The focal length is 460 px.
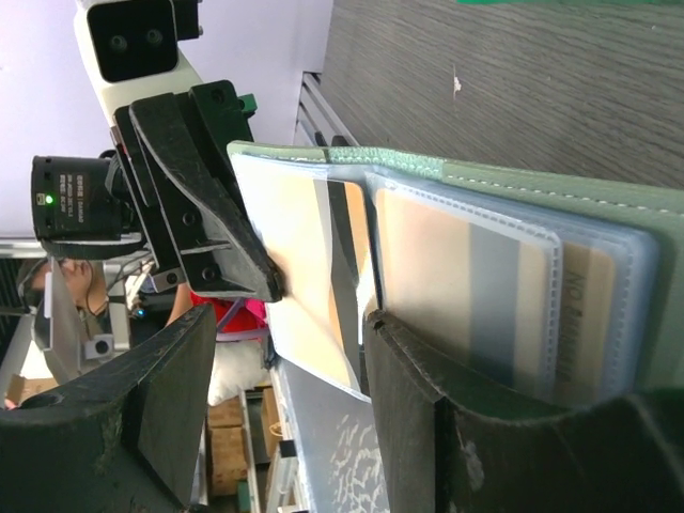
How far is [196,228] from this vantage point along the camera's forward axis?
0.228m

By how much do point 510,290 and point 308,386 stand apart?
591 mm

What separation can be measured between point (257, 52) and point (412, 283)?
2.004 feet

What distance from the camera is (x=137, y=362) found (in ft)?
0.302

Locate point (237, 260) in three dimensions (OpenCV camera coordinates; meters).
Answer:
(-0.046, 0.002, 0.199)

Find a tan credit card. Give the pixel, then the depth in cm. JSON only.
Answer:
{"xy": [305, 257], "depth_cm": 16.1}

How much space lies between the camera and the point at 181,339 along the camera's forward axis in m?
0.107

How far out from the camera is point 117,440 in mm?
65

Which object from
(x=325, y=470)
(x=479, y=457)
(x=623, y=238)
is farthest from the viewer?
(x=325, y=470)

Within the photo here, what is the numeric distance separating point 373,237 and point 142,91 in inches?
6.88

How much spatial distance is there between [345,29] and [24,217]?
1.835ft

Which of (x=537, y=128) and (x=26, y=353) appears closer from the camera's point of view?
(x=537, y=128)

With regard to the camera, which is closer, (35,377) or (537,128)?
(537,128)

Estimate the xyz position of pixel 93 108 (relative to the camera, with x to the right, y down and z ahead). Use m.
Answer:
(-0.346, -0.207, 0.614)

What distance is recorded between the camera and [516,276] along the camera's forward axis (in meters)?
0.102

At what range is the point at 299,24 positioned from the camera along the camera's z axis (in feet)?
2.088

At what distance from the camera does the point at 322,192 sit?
0.141 m

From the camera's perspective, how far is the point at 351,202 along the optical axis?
134mm
